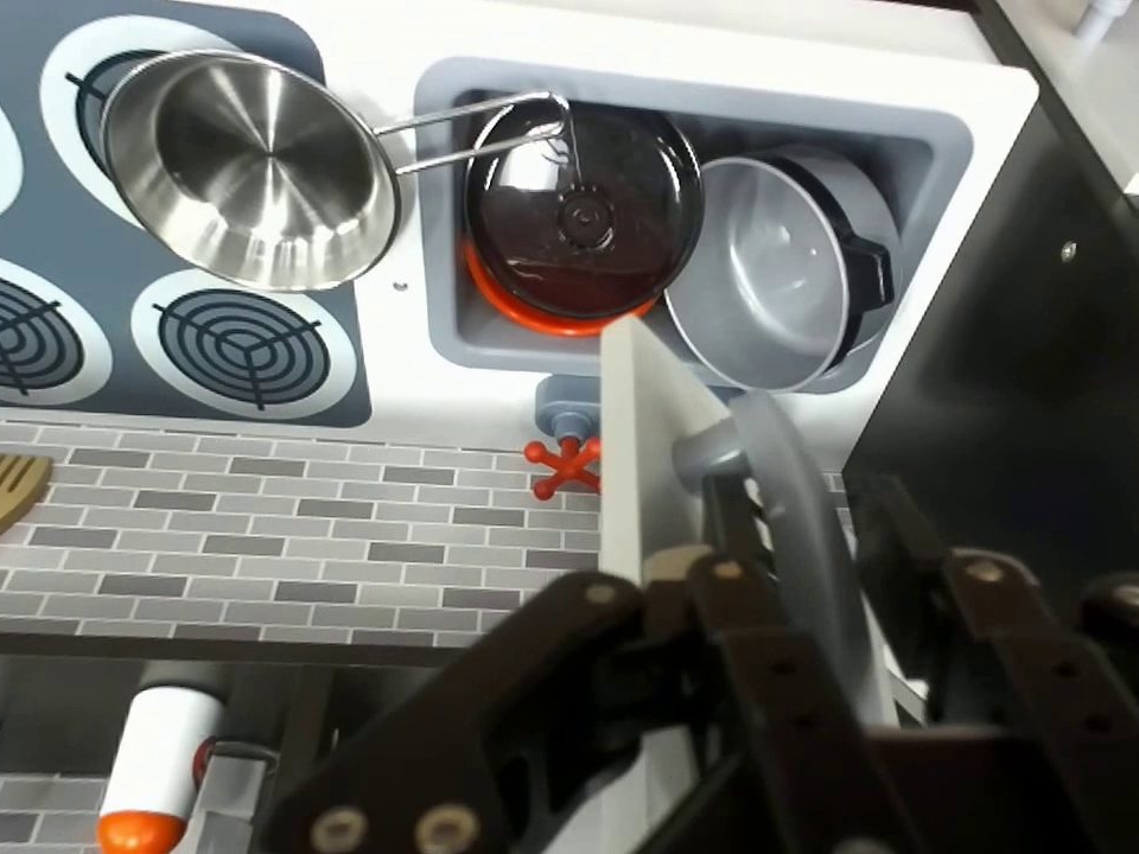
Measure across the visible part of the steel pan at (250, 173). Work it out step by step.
Physical size ~ 8.8 cm
Opposite edges: (313, 289), (338, 100)
Apparent size = sqrt((338 - 313)**2 + (289 - 100)**2) = 191 px
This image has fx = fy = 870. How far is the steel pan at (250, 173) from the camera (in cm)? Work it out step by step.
Depth = focal length * physical size / apparent size = 870 * 8.8 / 191 = 40.1 cm
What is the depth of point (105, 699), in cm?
33.8
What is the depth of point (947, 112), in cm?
39.1
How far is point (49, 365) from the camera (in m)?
0.487
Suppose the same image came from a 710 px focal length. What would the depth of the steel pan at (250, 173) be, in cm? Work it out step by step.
Depth = focal length * physical size / apparent size = 710 * 8.8 / 191 = 32.7 cm
